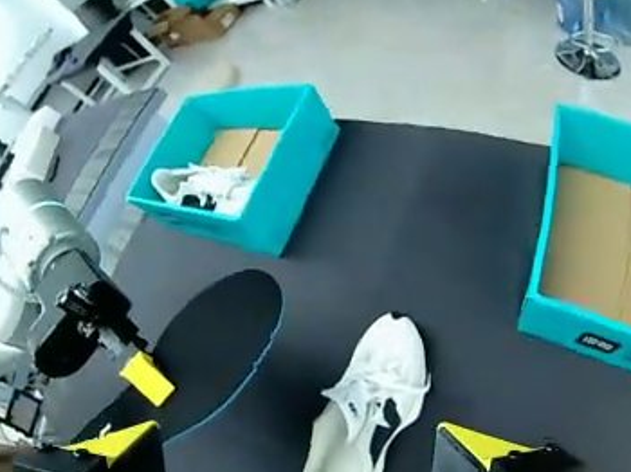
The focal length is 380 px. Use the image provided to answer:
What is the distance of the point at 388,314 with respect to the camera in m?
0.504

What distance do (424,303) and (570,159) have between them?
13.84 inches

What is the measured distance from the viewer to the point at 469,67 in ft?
5.811

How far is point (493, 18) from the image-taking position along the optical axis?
74.36 inches

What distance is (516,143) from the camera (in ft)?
1.944

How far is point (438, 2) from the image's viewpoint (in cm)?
214.9

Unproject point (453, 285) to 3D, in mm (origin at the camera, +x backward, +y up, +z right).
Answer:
(-532, -69, 205)

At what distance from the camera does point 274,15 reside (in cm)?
291.0

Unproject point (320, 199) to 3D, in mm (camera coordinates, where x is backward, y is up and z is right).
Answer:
(-708, 69, 9)

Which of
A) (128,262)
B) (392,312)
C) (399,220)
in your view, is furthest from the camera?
(128,262)

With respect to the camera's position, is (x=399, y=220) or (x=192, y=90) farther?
(x=192, y=90)

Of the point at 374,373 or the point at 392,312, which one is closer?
the point at 374,373

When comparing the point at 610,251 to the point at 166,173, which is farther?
the point at 166,173

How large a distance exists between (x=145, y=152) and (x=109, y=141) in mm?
168

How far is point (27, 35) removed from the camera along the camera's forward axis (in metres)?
3.035

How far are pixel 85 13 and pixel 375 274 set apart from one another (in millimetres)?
4638

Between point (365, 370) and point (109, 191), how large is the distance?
1194 mm

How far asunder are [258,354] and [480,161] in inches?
20.59

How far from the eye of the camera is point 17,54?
3.011 meters

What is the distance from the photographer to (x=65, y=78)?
291.9 centimetres

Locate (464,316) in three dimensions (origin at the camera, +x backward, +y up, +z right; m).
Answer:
(-0.505, -0.109, 0.214)

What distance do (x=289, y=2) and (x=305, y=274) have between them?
3.055m

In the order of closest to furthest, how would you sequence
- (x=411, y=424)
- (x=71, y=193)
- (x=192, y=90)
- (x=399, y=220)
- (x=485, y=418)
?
(x=485, y=418) < (x=411, y=424) < (x=399, y=220) < (x=71, y=193) < (x=192, y=90)
